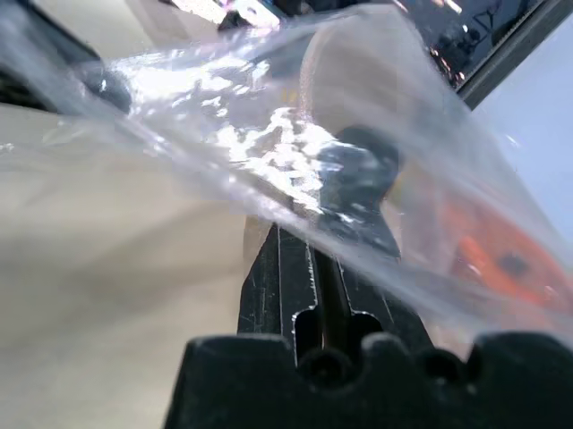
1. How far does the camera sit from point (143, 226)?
23.5cm
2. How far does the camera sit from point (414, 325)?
6.5cm
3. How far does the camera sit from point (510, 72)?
69.3cm
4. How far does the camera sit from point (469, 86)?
71.7cm
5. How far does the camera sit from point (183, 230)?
24.9cm
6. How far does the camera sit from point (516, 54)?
67.3cm
